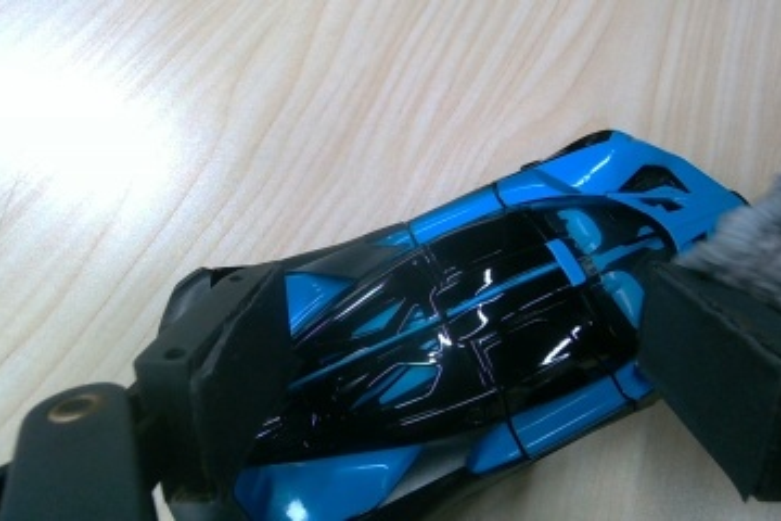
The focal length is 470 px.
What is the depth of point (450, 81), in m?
0.175
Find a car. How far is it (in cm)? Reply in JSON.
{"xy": [465, 313], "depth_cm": 9.3}
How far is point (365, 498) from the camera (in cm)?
8.3
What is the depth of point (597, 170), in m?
0.110
